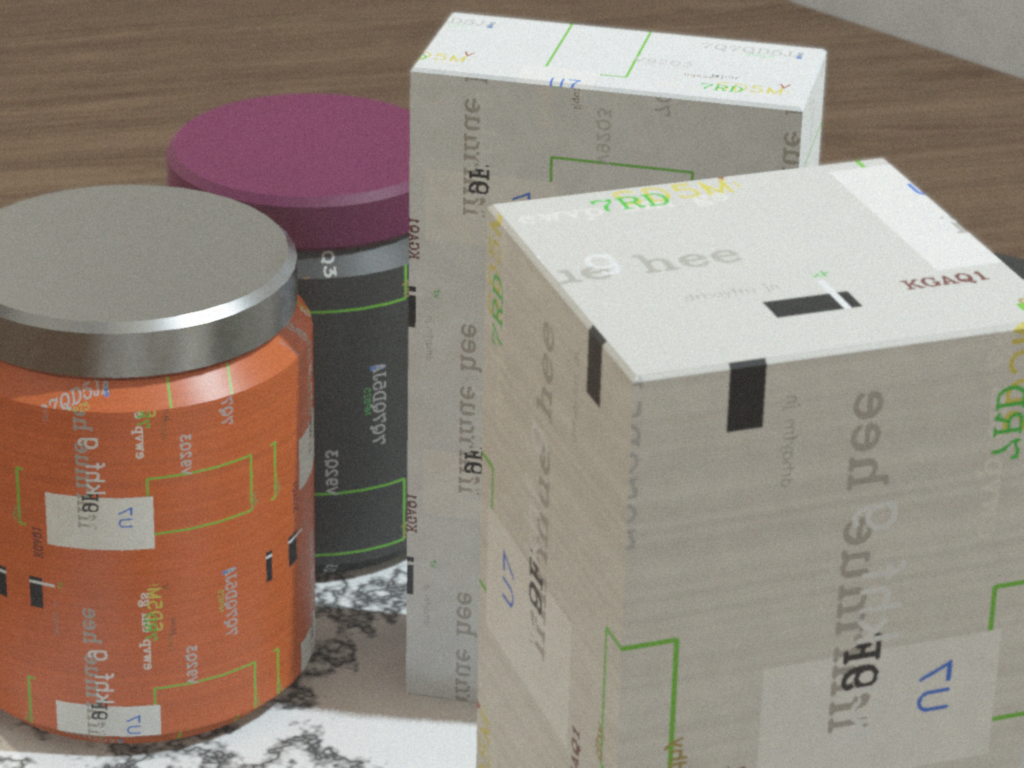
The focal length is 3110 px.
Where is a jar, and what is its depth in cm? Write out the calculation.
Location: (152, 463)
Edges: (157, 186), (157, 741)
Apparent size = 741 - 186 = 555 px
Real size ≈ 13.5 cm
Distance from the camera = focal length × real size / apparent size = 3110 × 13.5 / 555 = 75.6 cm
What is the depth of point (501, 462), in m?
0.538
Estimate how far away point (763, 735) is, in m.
0.508
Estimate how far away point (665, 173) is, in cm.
69.3
